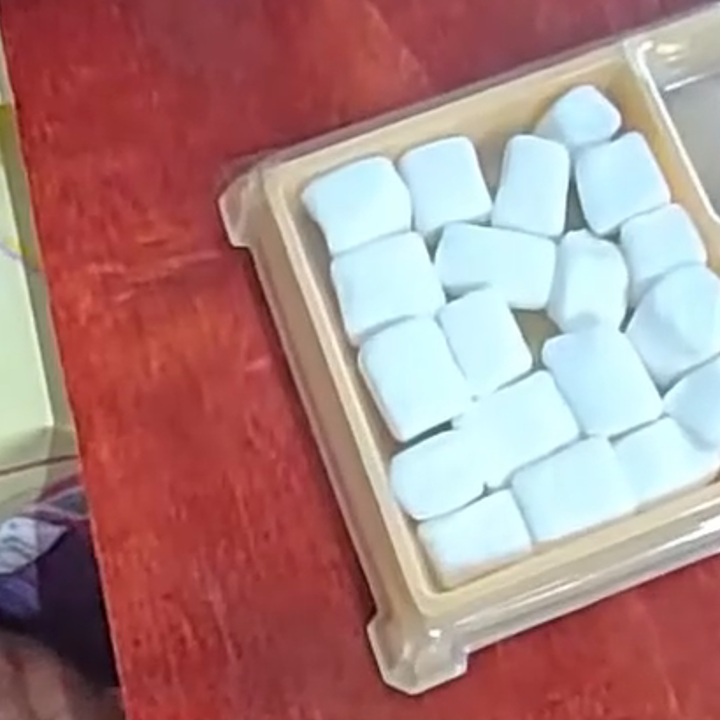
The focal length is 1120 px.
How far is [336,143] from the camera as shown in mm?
165

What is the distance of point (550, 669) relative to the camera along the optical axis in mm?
153

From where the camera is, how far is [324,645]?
6.26 inches

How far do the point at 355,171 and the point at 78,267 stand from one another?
47 mm

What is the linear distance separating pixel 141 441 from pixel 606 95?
85mm

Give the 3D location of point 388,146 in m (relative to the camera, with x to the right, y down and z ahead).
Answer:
(0.005, -0.031, 0.165)

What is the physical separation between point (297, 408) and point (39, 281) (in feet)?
0.207

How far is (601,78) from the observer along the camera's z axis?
0.535ft

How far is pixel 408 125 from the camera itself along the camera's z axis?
16.5 centimetres

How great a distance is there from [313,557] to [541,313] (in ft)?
0.156

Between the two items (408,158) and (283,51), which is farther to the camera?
(283,51)

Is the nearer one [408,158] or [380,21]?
[408,158]

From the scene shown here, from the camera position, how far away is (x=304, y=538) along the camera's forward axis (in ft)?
0.539

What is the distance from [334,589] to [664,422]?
5.2cm

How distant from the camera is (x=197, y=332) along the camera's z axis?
17.5 cm

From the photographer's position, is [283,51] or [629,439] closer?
[629,439]

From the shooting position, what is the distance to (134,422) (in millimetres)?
173

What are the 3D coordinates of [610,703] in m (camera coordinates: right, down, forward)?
(0.034, 0.047, 0.150)

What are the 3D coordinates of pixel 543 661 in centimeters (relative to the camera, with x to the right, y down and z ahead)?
(2.5, 4.2, 15.3)

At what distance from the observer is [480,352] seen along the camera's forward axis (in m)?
0.156
